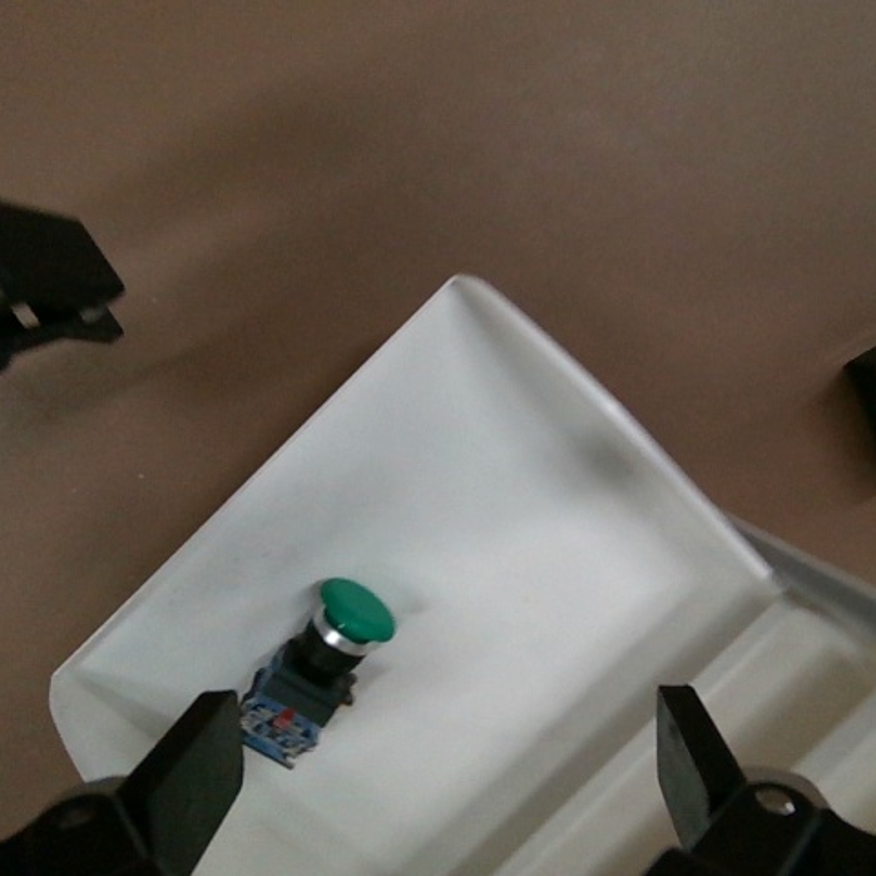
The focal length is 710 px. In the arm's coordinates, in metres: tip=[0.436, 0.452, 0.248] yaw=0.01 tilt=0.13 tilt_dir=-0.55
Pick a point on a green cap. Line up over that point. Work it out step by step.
Green cap: at (358, 615)
Where the gripper would land: (428, 502)
Error right in the image ≈ -0.031 m
Error up in the image ≈ -0.043 m
Image right, in the arm's axes = (cos(yaw), sin(yaw)) = (cos(0.01), sin(0.01)) = (1.000, 0.010)
Image up, in the arm's axes = (-sin(yaw), cos(yaw)) = (-0.010, 1.000)
Move = error right × image right + error up × image up = -0.031 × (1.000, 0.010) + (-0.043) × (-0.010, 1.000) = (-0.031, -0.043) m
New position = tip + move = (0.436, 0.452) + (-0.031, -0.043) = (0.405, 0.409) m
Length of the move = √((-0.031)² + (-0.043)²) = 0.053 m
Already lined up (within 0.02 m)? 0.053 ≥ 0.02, so no
